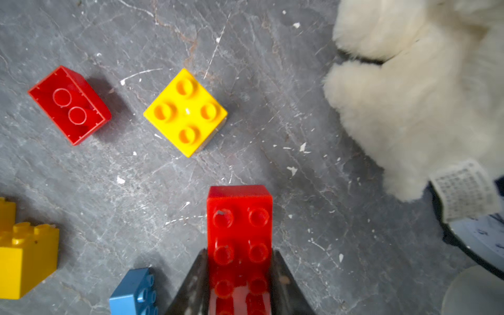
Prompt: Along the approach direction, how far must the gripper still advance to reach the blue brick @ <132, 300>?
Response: Something like 0.017 meters.

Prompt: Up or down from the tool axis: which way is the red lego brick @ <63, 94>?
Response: Move up.

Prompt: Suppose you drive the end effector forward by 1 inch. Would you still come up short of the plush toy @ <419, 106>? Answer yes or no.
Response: Yes

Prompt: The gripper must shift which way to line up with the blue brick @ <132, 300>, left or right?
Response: Left!

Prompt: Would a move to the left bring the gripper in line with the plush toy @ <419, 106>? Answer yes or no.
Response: No

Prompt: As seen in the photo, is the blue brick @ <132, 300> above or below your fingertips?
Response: In the photo, the blue brick @ <132, 300> is below the fingertips.

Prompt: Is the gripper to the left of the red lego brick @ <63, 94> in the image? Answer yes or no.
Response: No

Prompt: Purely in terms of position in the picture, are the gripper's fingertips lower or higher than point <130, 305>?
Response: In the picture, the gripper's fingertips appear higher than point <130, 305>.

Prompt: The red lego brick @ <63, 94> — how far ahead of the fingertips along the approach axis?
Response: 0.080 meters along the approach axis.

